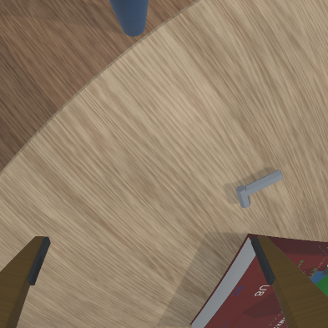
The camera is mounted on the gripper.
The book at (x=256, y=300) and the spot at pixel (x=133, y=316) sit about 152 mm from each other.
Between the book at (x=256, y=300) and the hex key at (x=256, y=186), the one more in the foreground is the hex key.
The distance between the lens and the spot at pixel (x=205, y=239) is 226 mm.
Looking through the camera, the spot at pixel (x=306, y=185) is about 215 mm away.
Relative to the camera, the spot at pixel (x=133, y=316) sits at a depth of 266 mm.
